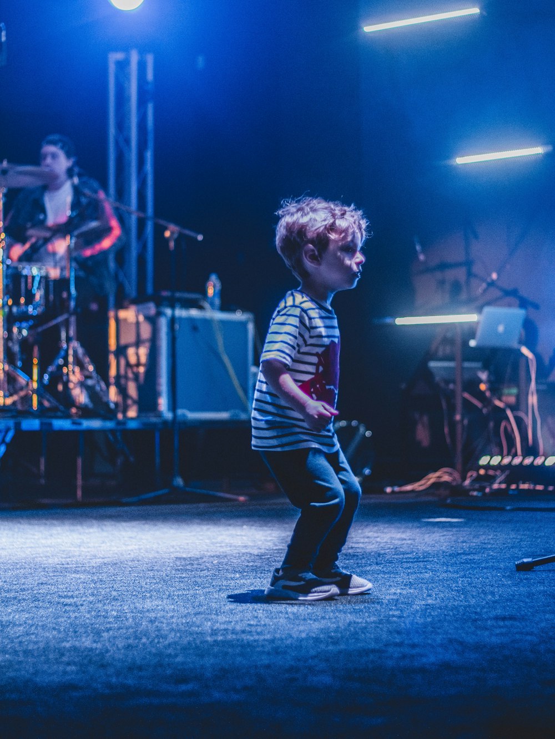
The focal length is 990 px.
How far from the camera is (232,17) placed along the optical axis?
8602 mm

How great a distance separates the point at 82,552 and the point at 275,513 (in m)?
1.77

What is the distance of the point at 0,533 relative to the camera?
446 centimetres

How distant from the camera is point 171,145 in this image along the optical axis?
29.7ft

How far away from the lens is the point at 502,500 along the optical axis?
19.7 feet

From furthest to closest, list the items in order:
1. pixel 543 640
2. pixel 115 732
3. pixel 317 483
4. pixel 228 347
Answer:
pixel 228 347 → pixel 317 483 → pixel 543 640 → pixel 115 732

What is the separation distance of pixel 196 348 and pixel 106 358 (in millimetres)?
673

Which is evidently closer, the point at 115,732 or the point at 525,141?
the point at 115,732

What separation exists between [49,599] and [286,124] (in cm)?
651

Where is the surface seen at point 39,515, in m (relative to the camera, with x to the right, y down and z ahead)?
(-1.28, 0.78, 5.34)

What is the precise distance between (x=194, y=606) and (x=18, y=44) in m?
7.29

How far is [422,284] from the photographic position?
860 centimetres

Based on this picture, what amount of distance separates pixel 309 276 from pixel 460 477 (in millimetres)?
4355

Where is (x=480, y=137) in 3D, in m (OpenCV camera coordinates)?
(1.71, -1.96, 8.38)

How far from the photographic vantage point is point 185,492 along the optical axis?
6.35m

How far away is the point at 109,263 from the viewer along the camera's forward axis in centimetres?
721

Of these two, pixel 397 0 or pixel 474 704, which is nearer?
pixel 474 704

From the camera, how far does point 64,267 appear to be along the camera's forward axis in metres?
6.68

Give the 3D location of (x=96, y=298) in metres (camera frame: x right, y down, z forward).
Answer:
(-1.41, -0.56, 7.78)

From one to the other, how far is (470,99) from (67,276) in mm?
3903

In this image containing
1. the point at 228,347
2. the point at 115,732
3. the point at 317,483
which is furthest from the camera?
the point at 228,347

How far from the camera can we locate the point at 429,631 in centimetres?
210

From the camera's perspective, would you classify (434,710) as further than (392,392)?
No
